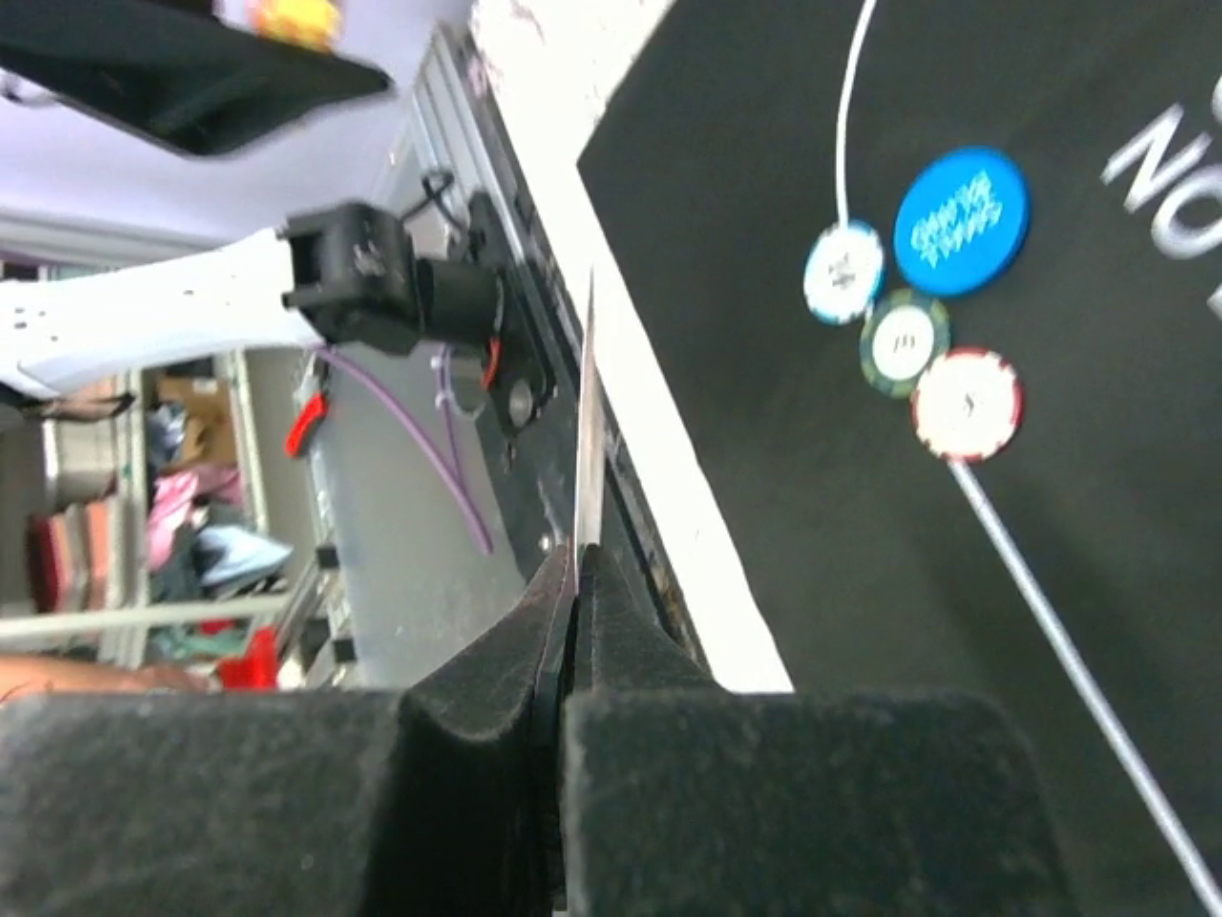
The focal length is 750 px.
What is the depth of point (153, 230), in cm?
73.5
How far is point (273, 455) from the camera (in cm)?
221.3
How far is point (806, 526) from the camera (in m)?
0.341
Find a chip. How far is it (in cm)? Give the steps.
Position in the image: (969, 392)
Endpoints: (967, 348), (967, 461)
Size in pixels = 461 - 348 = 113 px
True size ≈ 4.2 cm
Depth = focal length · true size / size in pixels = 750 · 4.2 / 113 = 27.9 cm
